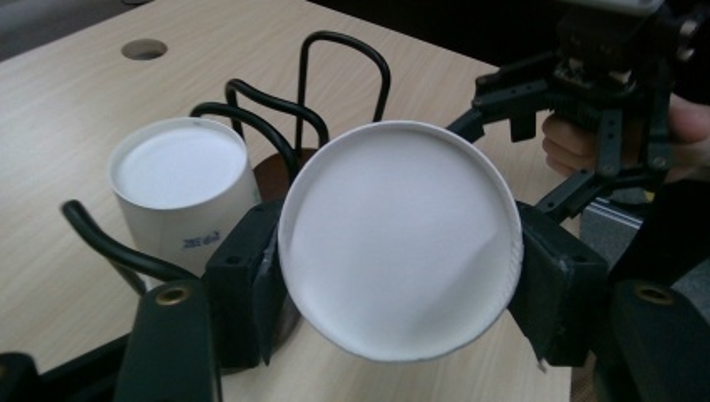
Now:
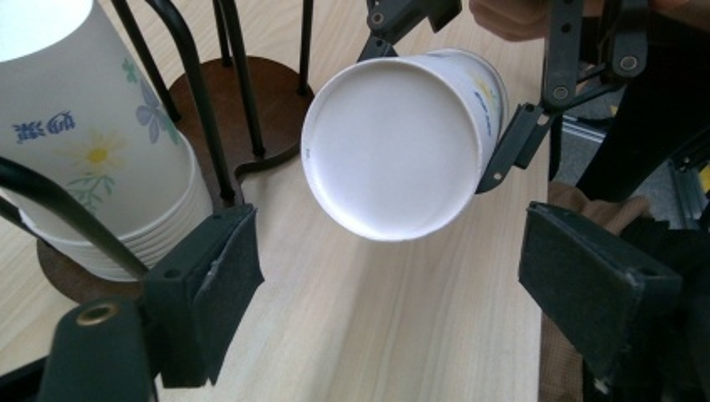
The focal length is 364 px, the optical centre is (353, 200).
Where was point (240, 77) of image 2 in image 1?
hidden
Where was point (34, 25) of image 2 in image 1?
[210, 174]
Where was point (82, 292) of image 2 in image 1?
hidden
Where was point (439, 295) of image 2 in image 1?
[471, 387]
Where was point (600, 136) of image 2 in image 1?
[634, 221]
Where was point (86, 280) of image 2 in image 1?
hidden
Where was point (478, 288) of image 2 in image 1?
[507, 385]
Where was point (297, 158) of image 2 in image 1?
hidden
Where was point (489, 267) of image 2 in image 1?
[519, 364]
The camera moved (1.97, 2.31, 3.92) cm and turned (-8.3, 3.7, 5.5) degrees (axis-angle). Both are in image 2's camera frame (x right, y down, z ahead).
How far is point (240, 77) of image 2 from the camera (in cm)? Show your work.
In image 1: hidden, so can't triangulate
Depth by eye ≈ 18.4 cm
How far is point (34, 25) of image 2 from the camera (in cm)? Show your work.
In image 1: (210, 174)
Lens distortion: small
Corrected for the turn = (210, 174) rotated by (8.3, -3.7, -5.5) degrees = (175, 134)
Parallax in x = 175 - 34 = 141 px
Pixels from centre = 175 - 353 = -178 px
Depth = (focal length · move right - pixels from centre · move ahead) / parallax = (364 · 1.97 - (-178) · 3.92) / 141 = (717.08 - (-697.76)) / 141 = 1414.84 / 141 = 10.0 cm
